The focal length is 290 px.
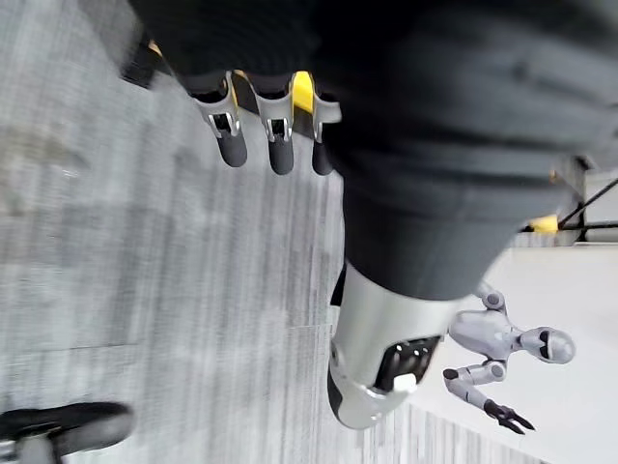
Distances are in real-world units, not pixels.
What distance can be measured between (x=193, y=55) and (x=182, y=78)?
15 mm

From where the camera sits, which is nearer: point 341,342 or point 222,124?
point 341,342

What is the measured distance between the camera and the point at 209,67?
0.255 feet

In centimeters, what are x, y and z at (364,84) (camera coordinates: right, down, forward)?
(0.9, -3.0, 5.7)

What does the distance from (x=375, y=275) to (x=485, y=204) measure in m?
0.031

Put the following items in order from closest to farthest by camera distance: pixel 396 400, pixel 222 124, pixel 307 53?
1. pixel 307 53
2. pixel 396 400
3. pixel 222 124

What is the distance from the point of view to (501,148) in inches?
2.24

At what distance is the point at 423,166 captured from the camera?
6.0 cm

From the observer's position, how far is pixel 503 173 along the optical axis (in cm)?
6.1

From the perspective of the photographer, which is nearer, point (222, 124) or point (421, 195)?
point (421, 195)

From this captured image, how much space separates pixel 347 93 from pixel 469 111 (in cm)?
2.4

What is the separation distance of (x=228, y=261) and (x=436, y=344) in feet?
2.079

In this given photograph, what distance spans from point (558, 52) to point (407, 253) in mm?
45

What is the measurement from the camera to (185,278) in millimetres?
614

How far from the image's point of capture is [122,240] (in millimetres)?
546

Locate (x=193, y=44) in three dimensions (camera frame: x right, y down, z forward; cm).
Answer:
(-2.9, -4.6, 6.9)

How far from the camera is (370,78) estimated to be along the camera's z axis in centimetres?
5.5

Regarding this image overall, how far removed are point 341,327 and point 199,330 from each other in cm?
61.7

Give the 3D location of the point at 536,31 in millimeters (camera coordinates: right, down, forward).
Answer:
(34, -32, 45)

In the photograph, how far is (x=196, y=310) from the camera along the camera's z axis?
0.626m

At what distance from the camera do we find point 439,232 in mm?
67

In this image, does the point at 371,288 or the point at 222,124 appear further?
the point at 222,124

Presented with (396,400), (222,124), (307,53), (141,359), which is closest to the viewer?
(307,53)
